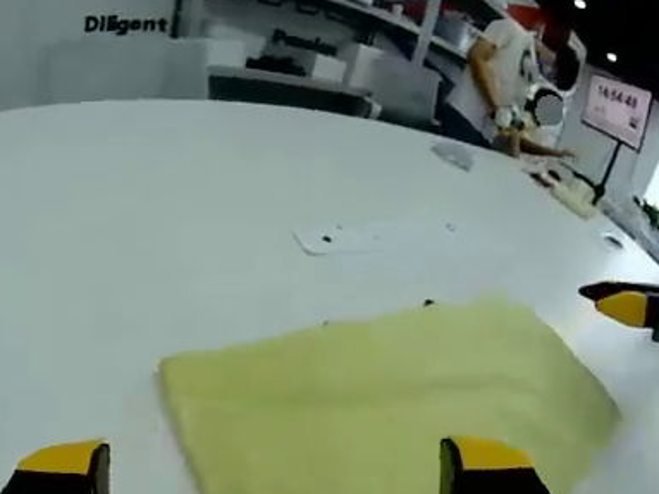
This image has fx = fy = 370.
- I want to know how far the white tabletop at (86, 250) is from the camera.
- That's 25.8 cm.
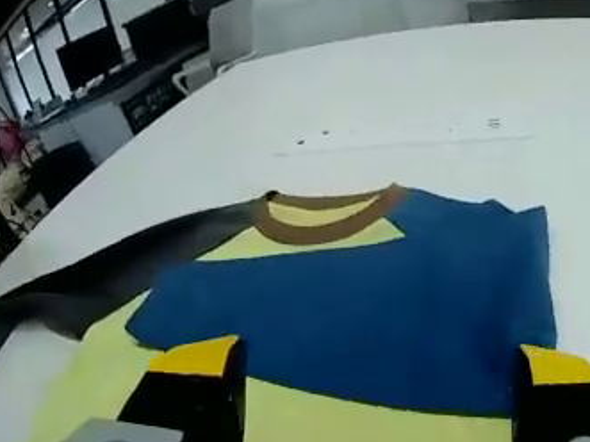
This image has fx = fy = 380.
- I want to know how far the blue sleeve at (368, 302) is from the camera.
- That's 22.8 cm.
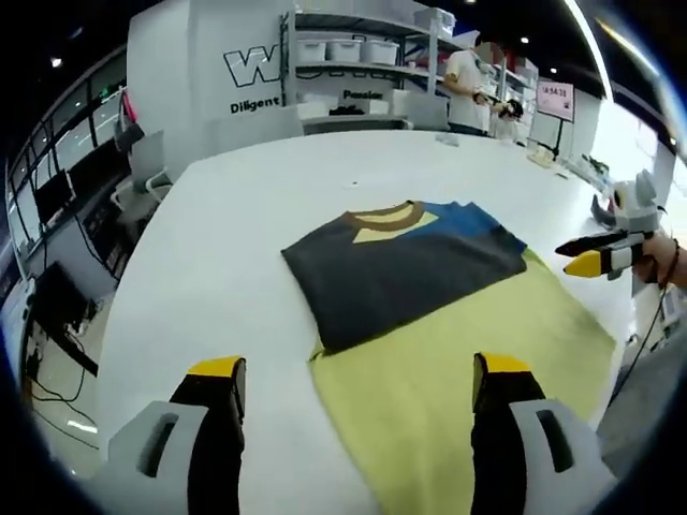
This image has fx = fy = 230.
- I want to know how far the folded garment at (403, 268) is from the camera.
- That's 25.9 cm.
